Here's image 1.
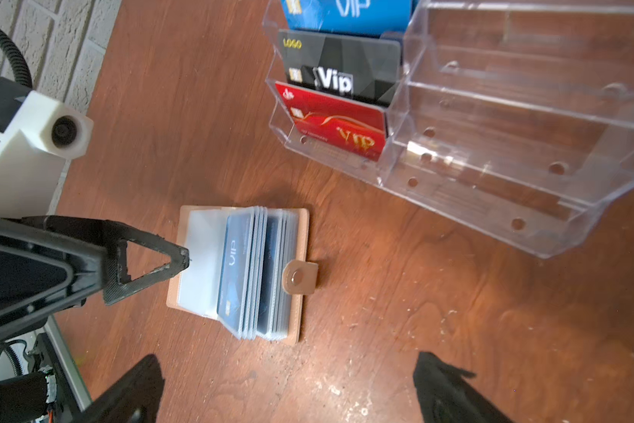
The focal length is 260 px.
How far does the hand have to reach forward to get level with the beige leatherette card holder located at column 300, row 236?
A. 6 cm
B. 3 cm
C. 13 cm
C.
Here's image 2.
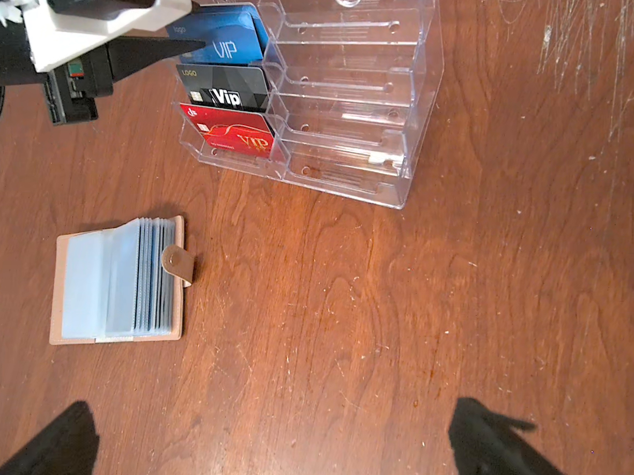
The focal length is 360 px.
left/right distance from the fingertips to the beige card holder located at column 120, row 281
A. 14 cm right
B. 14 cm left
B.
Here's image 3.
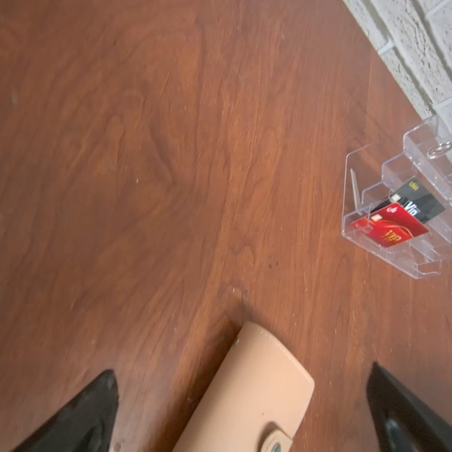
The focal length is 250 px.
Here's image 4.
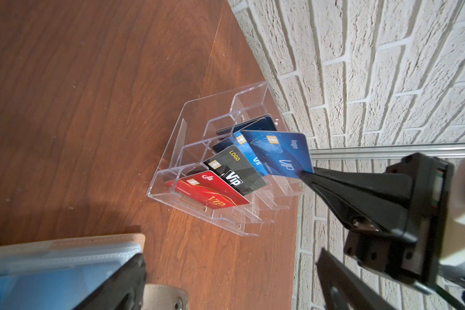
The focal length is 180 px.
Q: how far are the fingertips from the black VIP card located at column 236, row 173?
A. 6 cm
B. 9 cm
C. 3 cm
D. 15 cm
B.
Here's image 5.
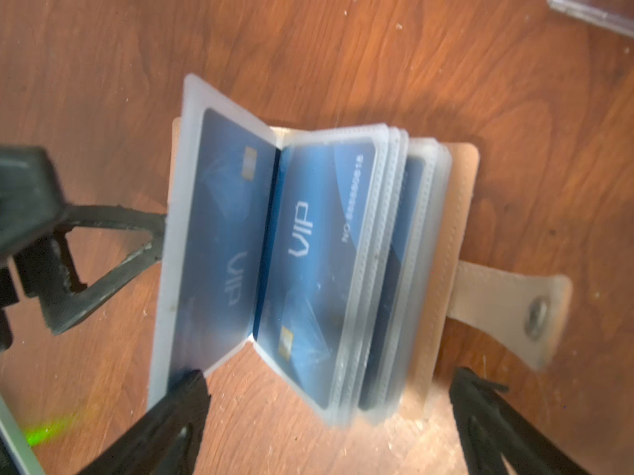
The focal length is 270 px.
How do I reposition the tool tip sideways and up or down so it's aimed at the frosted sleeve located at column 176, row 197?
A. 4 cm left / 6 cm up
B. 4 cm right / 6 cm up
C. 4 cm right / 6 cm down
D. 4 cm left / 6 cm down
A.
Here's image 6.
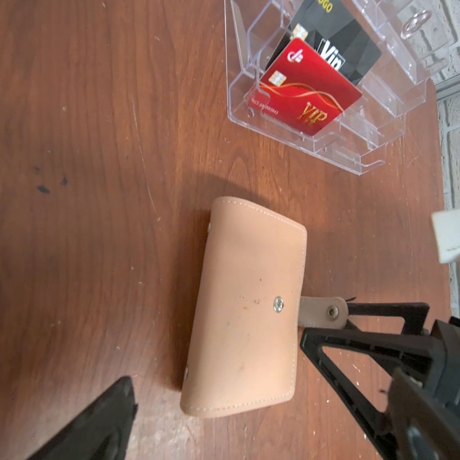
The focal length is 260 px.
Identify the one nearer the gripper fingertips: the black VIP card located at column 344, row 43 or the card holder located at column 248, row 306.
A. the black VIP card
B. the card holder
B.
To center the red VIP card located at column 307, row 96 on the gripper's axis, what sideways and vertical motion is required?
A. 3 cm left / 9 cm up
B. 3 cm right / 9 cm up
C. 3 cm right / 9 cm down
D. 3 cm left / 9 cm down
B.
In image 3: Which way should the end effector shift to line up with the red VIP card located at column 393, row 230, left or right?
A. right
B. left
A.
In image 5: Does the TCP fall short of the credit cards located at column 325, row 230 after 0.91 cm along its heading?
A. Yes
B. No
A.
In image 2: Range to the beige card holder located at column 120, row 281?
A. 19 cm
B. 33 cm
B.
